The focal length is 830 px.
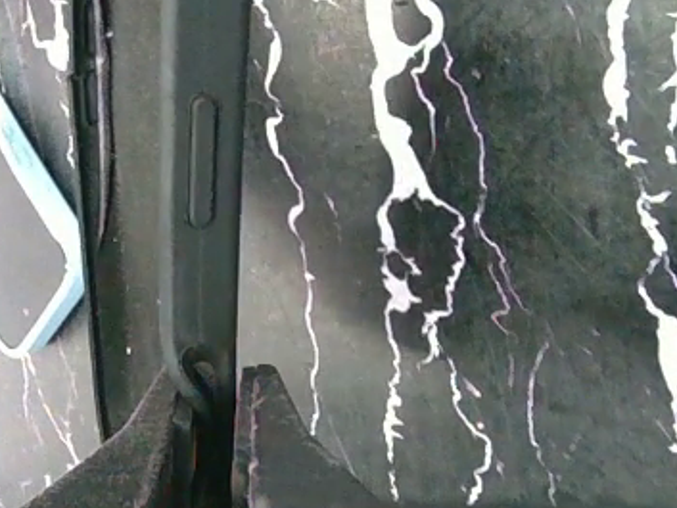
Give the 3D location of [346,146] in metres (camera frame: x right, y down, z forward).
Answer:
(0.001, -0.026, 0.207)

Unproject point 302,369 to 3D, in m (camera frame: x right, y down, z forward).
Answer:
(-0.011, 0.033, 0.236)

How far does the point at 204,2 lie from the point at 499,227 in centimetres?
10.7

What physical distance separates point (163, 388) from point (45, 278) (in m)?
0.184

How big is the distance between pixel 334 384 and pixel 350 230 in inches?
1.78

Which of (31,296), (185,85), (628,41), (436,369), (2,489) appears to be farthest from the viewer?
(2,489)

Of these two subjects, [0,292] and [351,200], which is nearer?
[351,200]

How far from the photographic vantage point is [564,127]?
0.172 m

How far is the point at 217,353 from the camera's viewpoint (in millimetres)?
119

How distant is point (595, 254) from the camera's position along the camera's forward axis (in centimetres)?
17.5

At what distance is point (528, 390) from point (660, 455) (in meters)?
0.030

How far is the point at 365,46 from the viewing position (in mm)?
197

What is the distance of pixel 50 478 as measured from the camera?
34.9cm

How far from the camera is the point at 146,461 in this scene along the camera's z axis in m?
0.094

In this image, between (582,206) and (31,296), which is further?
(31,296)

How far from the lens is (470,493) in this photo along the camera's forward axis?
0.210 meters

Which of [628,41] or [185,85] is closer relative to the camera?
[185,85]

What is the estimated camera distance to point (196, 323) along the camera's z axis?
0.115 meters

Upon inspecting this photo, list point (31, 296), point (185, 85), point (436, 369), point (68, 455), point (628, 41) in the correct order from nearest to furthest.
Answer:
point (185, 85), point (628, 41), point (436, 369), point (31, 296), point (68, 455)

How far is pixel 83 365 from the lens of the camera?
0.308 m

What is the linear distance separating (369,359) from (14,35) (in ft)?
0.562

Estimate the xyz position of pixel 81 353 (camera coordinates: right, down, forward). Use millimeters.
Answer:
(-98, 38, 307)

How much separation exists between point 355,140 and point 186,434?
4.39 inches
